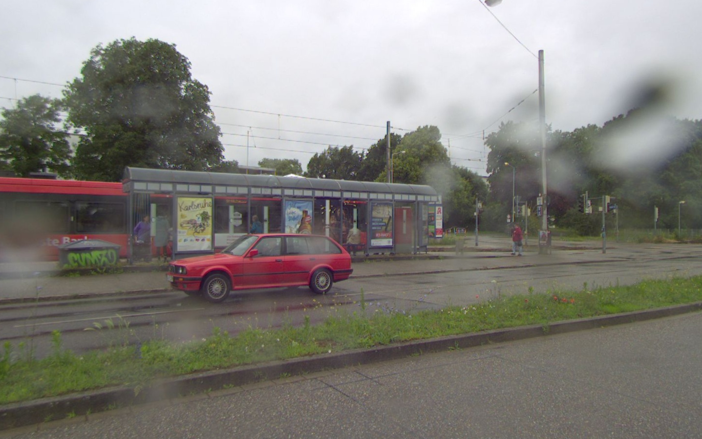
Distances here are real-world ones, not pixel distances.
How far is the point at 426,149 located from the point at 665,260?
6187cm

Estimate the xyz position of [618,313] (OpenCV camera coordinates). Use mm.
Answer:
(3985, 1348, 7359)

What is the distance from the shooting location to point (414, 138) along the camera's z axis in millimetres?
74563

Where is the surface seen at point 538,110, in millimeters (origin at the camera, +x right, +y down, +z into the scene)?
(10135, -5665, 26448)

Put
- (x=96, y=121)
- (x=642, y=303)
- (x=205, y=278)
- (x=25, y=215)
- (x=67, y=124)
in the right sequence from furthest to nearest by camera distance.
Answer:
(x=67, y=124) > (x=96, y=121) > (x=25, y=215) > (x=205, y=278) > (x=642, y=303)

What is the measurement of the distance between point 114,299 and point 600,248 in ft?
87.5

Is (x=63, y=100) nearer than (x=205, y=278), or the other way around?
(x=205, y=278)

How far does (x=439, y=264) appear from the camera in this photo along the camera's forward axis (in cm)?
1782

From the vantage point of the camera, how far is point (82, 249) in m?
13.9

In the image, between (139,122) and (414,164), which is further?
(414,164)

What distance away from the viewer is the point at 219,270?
10013mm

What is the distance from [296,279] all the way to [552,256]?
1481 cm

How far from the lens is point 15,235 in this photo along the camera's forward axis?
1764 centimetres

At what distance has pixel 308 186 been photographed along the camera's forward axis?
60.5 feet

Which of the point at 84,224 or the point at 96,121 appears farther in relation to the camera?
the point at 96,121

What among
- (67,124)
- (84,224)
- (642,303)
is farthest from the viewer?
(67,124)

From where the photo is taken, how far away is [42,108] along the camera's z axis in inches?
1985

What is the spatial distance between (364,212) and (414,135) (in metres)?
57.5

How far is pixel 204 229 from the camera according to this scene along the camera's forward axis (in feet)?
53.0

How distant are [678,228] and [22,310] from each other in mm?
62271

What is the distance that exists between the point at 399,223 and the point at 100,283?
12552 mm

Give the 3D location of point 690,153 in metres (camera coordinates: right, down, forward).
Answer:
(45.87, -8.64, 66.82)

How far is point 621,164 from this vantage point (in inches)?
2623
